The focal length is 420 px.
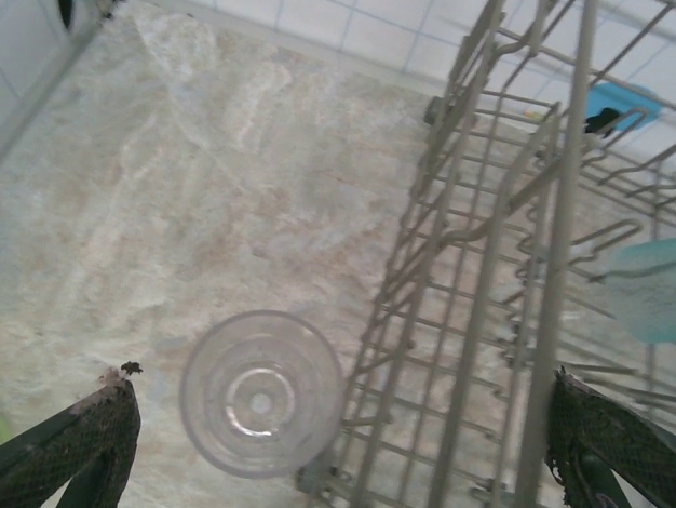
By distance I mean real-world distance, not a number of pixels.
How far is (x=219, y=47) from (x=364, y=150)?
181 mm

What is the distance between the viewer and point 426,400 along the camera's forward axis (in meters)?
0.315

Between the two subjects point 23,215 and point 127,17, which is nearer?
point 23,215

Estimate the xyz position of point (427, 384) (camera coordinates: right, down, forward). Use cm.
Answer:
(6.8, 9.9, 32.1)

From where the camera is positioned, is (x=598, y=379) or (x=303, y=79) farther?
(x=303, y=79)

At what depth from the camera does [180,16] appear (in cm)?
42.8

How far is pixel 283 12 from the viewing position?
450 mm

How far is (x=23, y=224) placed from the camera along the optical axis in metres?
0.315

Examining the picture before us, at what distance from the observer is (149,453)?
0.272m

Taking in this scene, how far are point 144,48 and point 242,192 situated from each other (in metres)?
0.185

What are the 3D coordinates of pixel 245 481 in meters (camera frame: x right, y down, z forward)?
(-0.061, 0.149, 0.276)

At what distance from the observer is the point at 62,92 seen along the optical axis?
36.7 cm

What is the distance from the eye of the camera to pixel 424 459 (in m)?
0.299

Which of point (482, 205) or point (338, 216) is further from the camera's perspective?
point (482, 205)

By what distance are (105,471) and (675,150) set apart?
60.2cm

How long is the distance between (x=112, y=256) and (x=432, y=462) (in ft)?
0.920

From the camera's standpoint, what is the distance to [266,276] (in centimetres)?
33.5

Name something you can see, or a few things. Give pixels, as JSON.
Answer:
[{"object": "clear cup", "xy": [260, 391]}, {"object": "dish rack", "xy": [564, 211]}]
